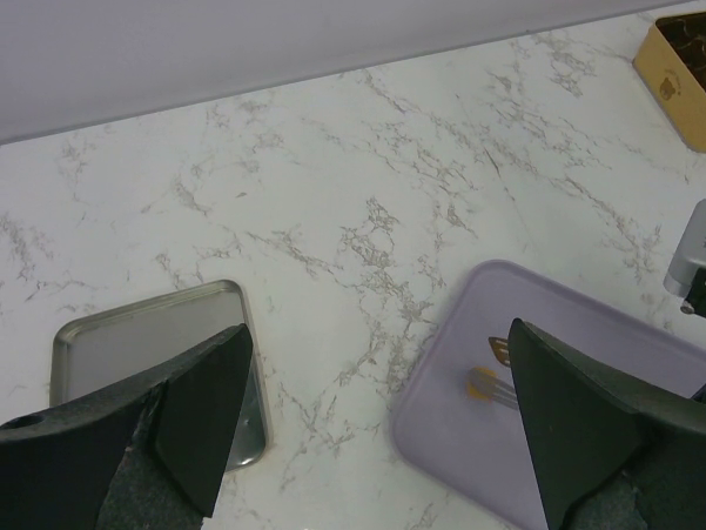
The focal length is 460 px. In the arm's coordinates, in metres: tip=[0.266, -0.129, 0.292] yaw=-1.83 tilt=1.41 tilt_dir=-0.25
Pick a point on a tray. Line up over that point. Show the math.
Tray: pixel (463, 440)
Spot straight below the gripper: (390, 467)
Error right in the image ~ 0.063 m
Error up in the image ~ 0.021 m
Image right, in the arm's axes = (cos(yaw), sin(yaw)) = (cos(-1.83), sin(-1.83)) = (-0.256, -0.967)
Image up, in the arm's axes = (-sin(yaw), cos(yaw)) = (0.967, -0.256)
Move = error right * image right + error up * image up = 0.063 * (-0.256, -0.967) + 0.021 * (0.967, -0.256) = (0.004, -0.066) m
Target = tip + move = (0.266, -0.129) + (0.004, -0.066) = (0.270, -0.195) m
Distance to move = sqrt(0.004**2 + (-0.066)**2) = 0.066 m
Lined up already (within 0.02 m)? 0.066 >= 0.02, so no
